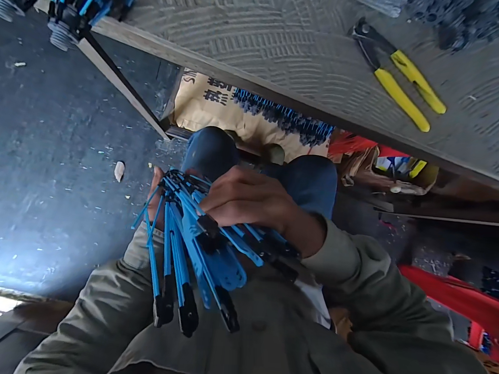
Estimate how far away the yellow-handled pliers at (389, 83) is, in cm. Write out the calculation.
Edge pixels: (358, 20), (440, 114)
True span across the line of sight ~ 16.4 cm
Span in pixels = sqrt((440 - 358)**2 + (114 - 20)**2) = 125 px
Focal length ~ 220 px
Distance from the camera = focal length * true span / span in pixels = 220 * 16.4 / 125 = 28.9 cm
